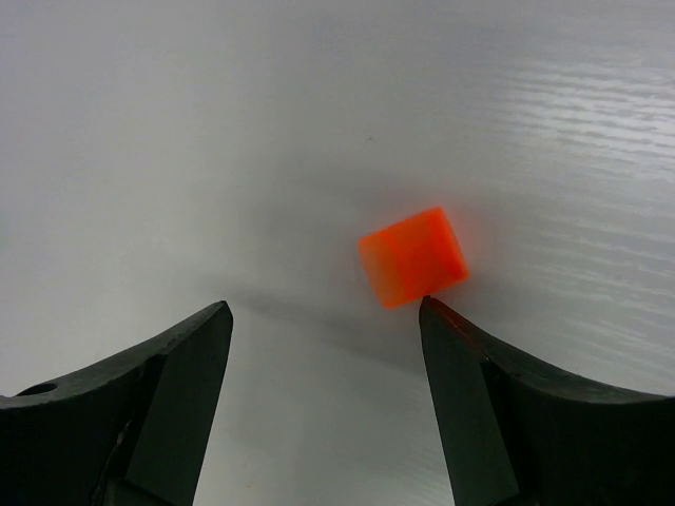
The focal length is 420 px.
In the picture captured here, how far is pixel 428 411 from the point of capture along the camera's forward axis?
6.18 inches

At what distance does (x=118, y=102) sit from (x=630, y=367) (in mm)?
225

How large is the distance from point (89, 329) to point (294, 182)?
13.9cm

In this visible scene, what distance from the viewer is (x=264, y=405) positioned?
0.18 meters

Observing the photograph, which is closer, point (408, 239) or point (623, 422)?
point (623, 422)

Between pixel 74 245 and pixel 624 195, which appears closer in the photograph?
pixel 624 195

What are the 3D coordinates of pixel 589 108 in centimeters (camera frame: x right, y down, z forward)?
(7.6, -4.5, 12.5)

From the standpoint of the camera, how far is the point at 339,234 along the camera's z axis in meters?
0.16

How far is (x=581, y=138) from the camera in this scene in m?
0.13

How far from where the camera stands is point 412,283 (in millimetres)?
148

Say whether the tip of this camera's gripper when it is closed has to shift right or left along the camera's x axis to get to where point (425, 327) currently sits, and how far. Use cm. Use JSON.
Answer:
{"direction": "right", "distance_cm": 3.4}

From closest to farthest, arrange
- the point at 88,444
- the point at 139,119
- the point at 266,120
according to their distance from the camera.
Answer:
the point at 88,444 → the point at 266,120 → the point at 139,119

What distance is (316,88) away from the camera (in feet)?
0.50

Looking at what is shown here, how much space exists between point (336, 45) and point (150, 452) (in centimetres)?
13.7

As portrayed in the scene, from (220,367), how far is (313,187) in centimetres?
7.3

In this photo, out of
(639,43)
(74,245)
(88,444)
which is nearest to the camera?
(88,444)

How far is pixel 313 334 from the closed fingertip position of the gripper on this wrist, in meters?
0.02

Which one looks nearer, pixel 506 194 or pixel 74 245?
pixel 506 194

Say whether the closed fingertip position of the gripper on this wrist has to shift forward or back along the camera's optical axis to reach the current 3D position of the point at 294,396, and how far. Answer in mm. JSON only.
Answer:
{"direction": "forward", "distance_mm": 27}

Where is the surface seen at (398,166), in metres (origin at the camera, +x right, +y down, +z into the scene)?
(0.021, -0.032, 0.147)

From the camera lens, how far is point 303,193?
0.528 feet

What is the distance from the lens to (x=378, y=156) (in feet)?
0.49

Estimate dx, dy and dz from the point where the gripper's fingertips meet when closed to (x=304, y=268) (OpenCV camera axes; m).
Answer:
(-0.009, -0.014, 0.016)

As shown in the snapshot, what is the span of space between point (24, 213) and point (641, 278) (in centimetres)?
27.5

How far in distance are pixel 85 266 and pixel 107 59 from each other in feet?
0.32

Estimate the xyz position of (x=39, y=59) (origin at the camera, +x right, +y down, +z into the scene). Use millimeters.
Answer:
(-143, -94, 197)

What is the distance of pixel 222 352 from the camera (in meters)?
0.14
